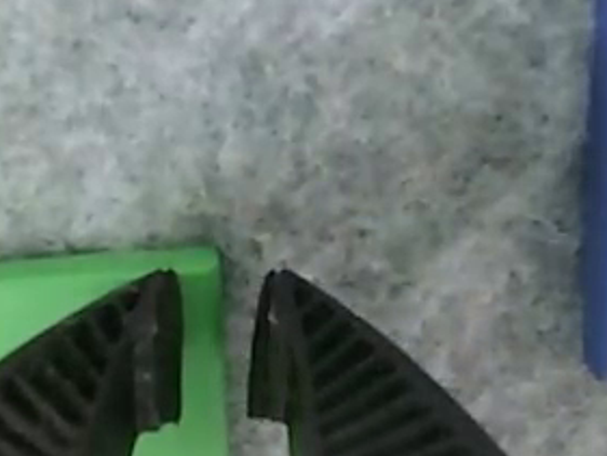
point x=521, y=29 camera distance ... 4.8 inches
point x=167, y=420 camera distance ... 4.6 inches
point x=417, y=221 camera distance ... 5.1 inches
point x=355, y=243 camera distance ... 5.1 inches
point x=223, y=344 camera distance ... 5.1 inches
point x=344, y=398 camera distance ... 4.1 inches
